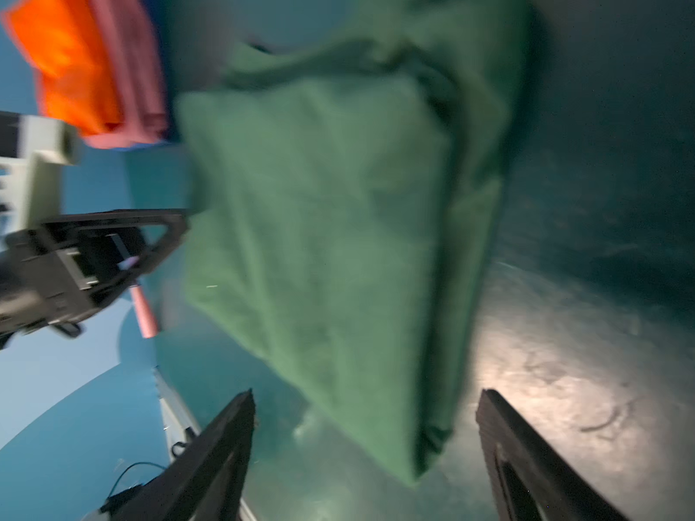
Is pixel (395, 387) or is pixel (525, 262) the farther one from the camera?
A) pixel (395, 387)
B) pixel (525, 262)
A
Determine whether the shirt at (325, 226) is located at a distance greater than 0.07 m from the camera.
A) Yes
B) No
A
What's the straight distance from pixel (690, 361) over to the shirt at (325, 226)?
A) 0.246 m
B) 0.144 m
C) 0.420 m
D) 0.716 m
B
